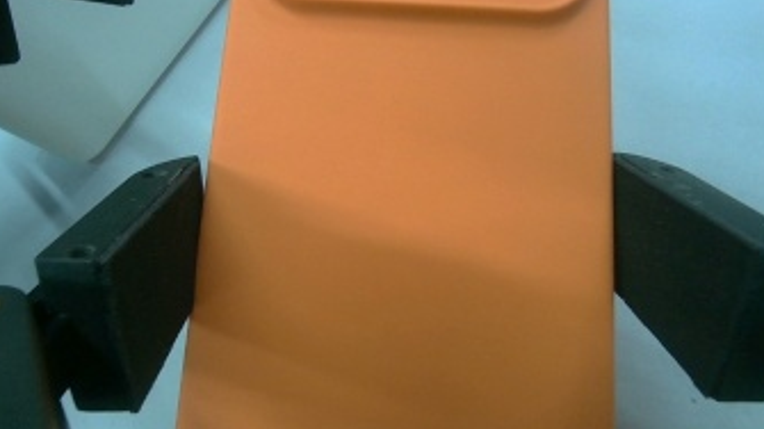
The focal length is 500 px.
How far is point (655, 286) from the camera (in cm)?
7.6
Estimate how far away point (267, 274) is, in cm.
8.2
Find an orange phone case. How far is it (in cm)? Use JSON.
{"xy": [397, 345], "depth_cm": 8.0}
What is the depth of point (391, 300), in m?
0.08
